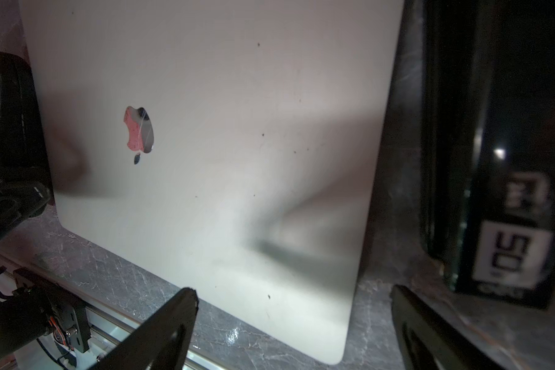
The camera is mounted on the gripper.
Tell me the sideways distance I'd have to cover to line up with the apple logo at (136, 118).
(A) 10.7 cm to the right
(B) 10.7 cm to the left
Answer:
(B) 10.7 cm to the left
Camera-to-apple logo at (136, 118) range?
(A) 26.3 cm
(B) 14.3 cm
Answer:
(B) 14.3 cm
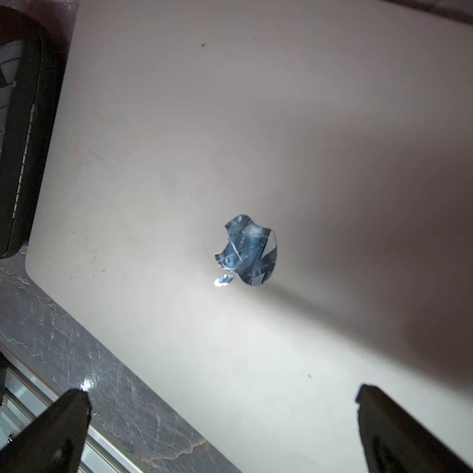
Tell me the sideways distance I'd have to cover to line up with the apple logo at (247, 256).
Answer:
1.3 cm to the right
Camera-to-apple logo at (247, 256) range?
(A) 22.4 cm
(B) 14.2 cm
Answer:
(B) 14.2 cm
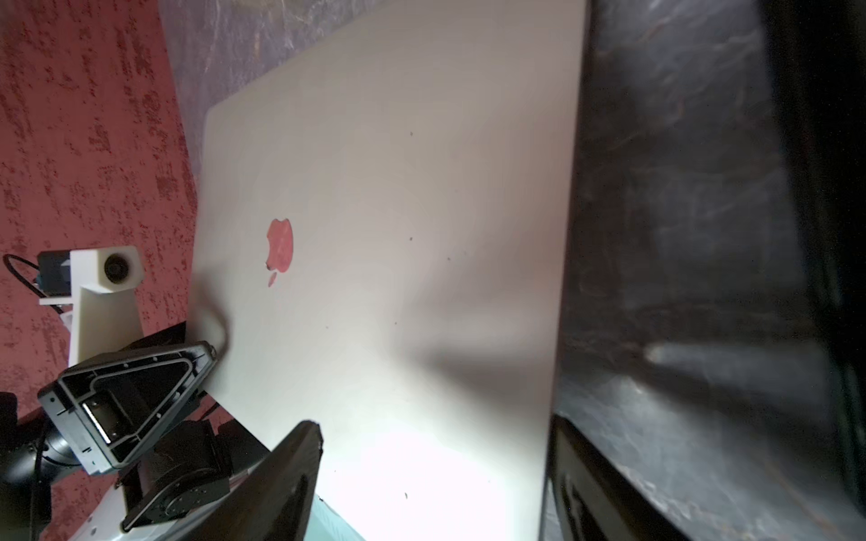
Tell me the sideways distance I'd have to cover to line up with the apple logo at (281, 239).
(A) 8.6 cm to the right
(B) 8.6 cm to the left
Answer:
(B) 8.6 cm to the left
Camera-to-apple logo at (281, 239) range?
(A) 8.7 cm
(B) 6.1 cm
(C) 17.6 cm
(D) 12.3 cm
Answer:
(C) 17.6 cm
